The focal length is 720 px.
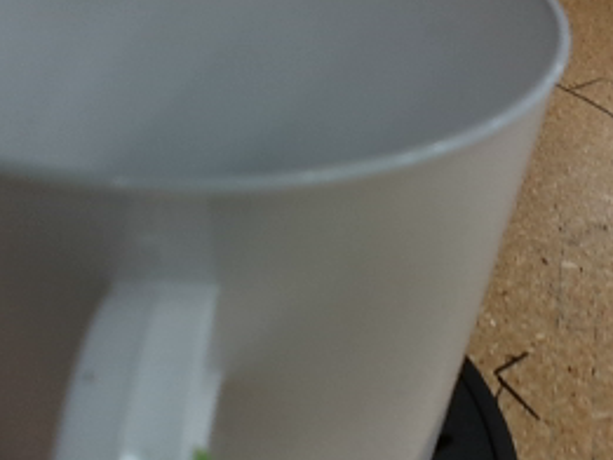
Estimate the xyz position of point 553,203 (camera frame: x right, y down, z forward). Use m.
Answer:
(0.092, -0.010, 0.266)

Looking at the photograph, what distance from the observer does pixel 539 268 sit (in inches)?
9.41

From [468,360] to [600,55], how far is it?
24.6cm

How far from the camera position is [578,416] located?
19.5 cm

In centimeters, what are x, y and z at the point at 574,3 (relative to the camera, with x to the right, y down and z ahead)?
(15.1, -12.7, 40.2)

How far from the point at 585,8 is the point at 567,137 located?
0.14 metres

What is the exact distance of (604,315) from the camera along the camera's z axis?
224 mm

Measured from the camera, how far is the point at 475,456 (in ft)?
0.49

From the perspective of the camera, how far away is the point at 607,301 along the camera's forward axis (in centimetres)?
22.9

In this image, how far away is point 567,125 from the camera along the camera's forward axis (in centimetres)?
30.7

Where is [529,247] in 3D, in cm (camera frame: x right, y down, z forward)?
(7.8, 0.6, 24.7)

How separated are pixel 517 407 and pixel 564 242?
0.08 meters

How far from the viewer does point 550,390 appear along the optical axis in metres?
0.20

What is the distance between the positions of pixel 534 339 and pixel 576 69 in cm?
18.1

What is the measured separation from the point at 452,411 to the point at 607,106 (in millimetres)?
214

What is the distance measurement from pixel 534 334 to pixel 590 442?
0.04 meters

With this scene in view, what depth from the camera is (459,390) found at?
16.3 cm

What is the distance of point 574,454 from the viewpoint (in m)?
0.19
